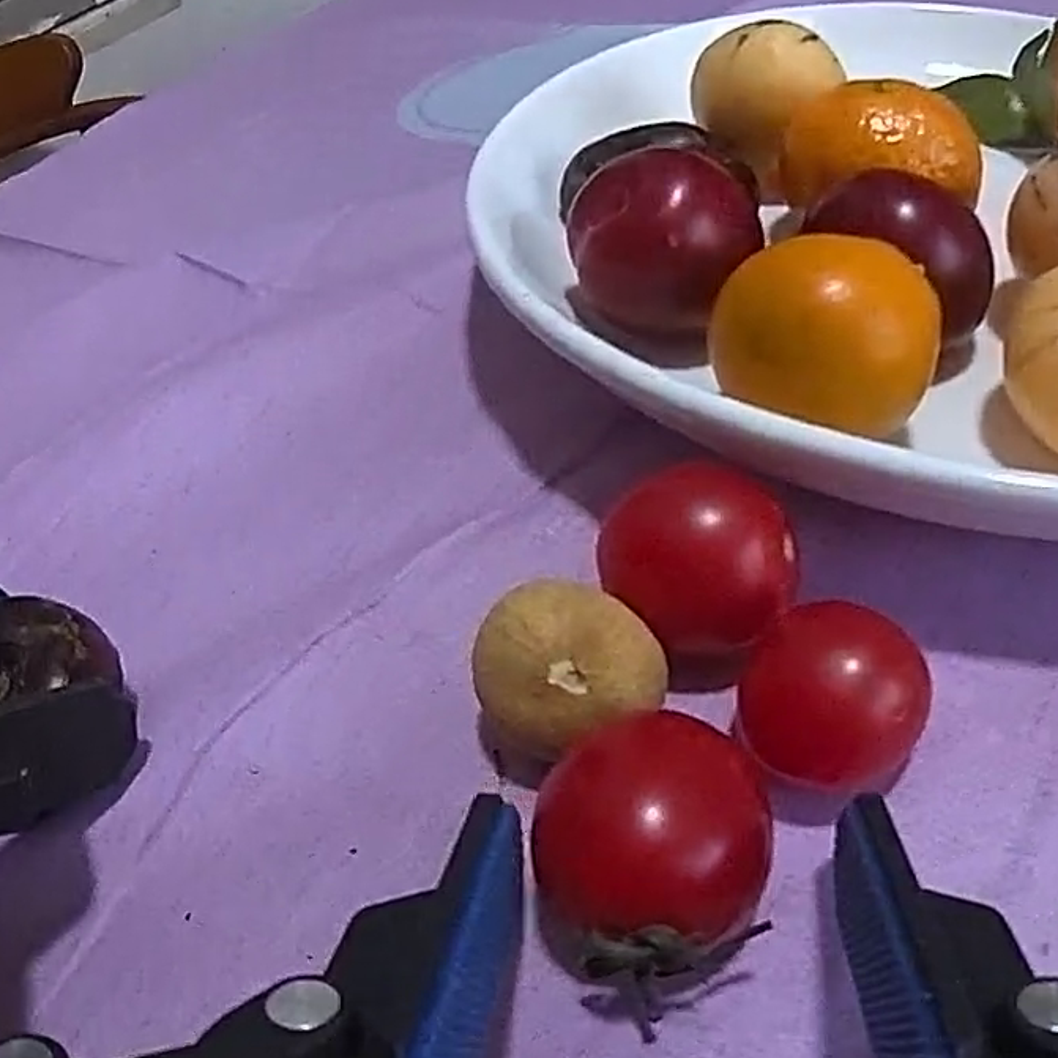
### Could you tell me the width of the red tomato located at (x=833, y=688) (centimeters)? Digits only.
2.6

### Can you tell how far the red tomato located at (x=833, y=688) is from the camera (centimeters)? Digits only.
12.9

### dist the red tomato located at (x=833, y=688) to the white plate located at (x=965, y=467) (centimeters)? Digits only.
3.7

